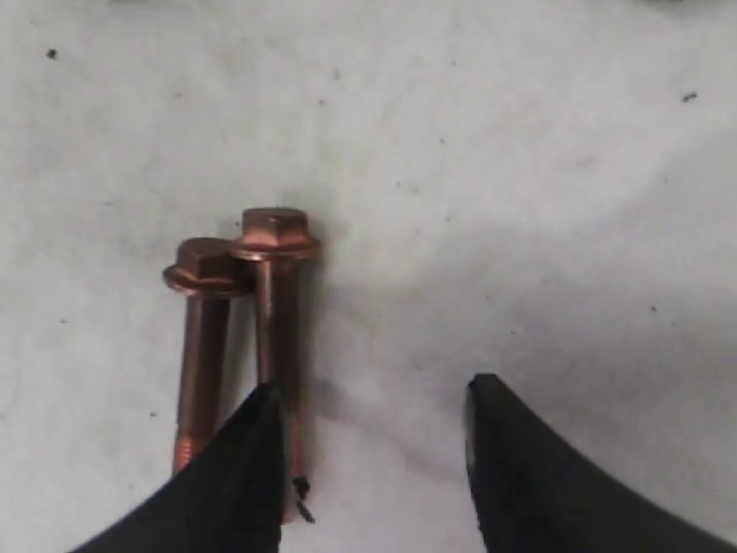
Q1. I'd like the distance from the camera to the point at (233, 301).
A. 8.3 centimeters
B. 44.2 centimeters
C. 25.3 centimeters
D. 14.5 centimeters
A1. D.

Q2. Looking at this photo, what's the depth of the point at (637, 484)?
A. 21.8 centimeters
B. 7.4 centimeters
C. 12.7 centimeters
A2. C.

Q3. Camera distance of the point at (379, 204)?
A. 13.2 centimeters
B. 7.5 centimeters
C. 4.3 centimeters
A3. A.

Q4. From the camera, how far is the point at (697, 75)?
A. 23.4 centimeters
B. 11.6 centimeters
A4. B.

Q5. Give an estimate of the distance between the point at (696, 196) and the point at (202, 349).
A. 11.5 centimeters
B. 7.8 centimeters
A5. A.

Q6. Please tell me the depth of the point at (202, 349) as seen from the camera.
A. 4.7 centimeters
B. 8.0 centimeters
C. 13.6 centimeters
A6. C.

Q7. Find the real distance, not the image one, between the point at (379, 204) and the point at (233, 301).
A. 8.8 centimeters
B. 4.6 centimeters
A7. B.

